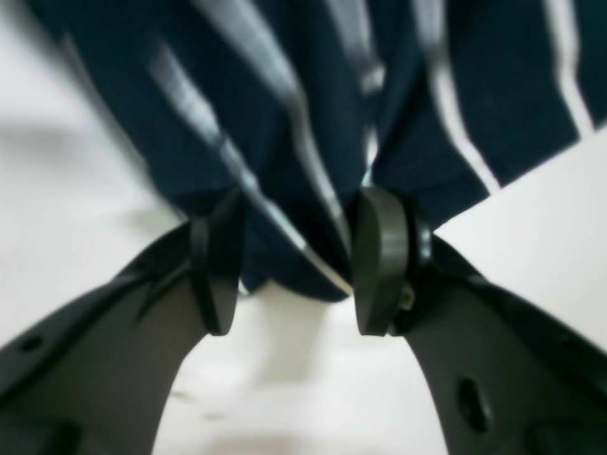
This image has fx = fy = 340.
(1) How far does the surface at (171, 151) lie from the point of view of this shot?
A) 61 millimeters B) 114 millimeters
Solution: B)
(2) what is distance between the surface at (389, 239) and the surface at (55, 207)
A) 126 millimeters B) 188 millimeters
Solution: A)
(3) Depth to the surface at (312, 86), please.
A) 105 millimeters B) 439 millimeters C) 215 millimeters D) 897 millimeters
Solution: A)
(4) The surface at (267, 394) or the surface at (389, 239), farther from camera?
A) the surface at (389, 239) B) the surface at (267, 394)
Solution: B)
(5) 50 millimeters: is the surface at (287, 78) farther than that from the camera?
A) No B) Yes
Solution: B)
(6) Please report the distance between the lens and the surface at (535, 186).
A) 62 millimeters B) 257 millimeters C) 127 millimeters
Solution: C)
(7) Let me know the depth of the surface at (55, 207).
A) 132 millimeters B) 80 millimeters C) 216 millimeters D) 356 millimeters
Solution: A)
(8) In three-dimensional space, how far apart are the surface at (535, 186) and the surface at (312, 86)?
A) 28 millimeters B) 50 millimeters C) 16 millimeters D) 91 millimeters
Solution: D)
